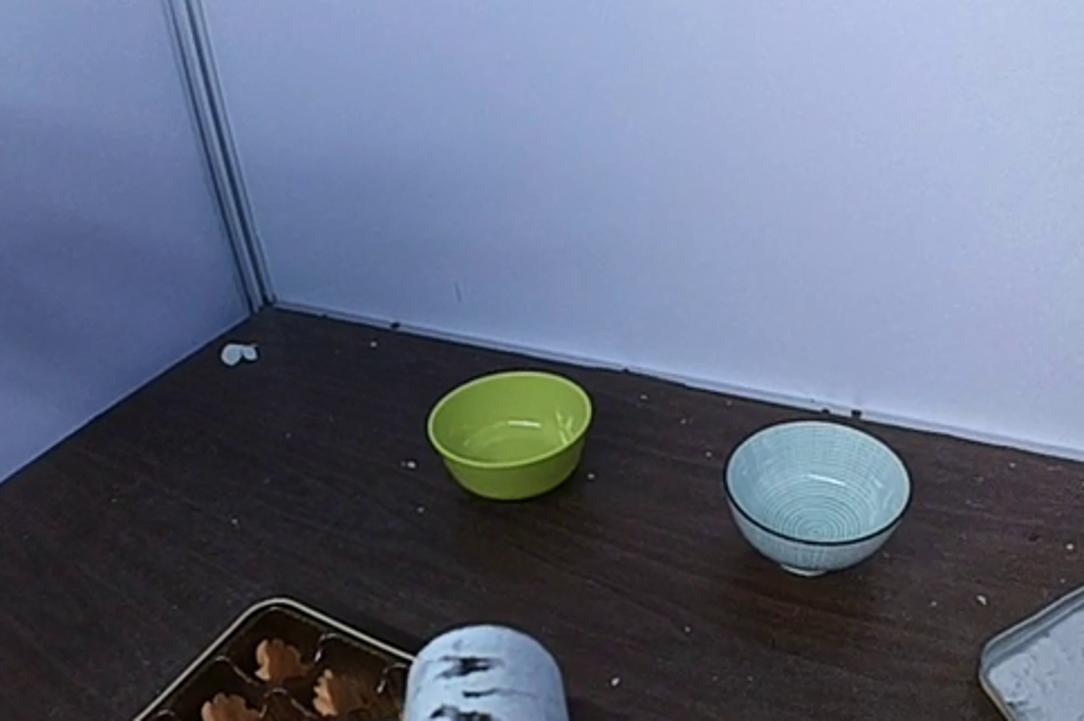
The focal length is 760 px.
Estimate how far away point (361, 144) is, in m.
0.73
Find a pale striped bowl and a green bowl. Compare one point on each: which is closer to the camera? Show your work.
Pale striped bowl: pixel (816, 489), depth ≈ 44.1 cm
Green bowl: pixel (507, 433), depth ≈ 56.7 cm
Depths: 44.1 < 56.7
Closer: pale striped bowl
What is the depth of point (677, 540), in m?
0.46
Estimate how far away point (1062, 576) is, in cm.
35.9
